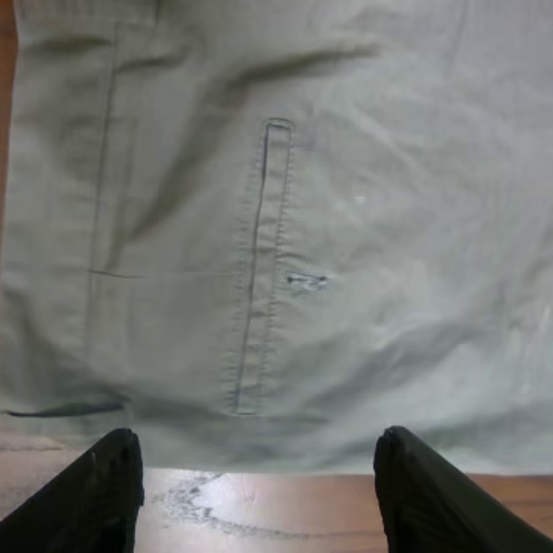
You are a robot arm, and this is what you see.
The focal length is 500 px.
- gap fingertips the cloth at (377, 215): 6.9 in
